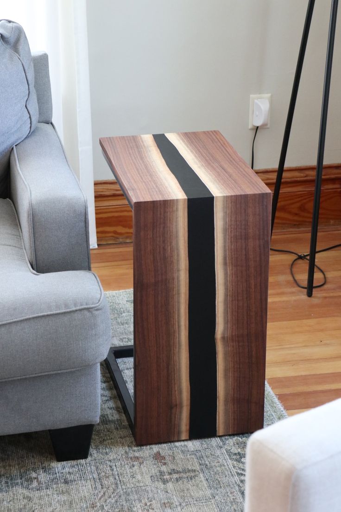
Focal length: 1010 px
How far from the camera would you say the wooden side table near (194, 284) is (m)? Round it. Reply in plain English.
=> It's about 2.3 m away.
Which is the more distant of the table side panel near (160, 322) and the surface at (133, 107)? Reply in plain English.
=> It would be the surface at (133, 107).
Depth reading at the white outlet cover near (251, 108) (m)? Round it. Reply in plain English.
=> About 3.6 m from the camera.
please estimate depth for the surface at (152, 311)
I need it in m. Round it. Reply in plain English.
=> 2.3 m.
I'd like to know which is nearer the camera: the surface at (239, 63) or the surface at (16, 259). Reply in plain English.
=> It's the surface at (16, 259).
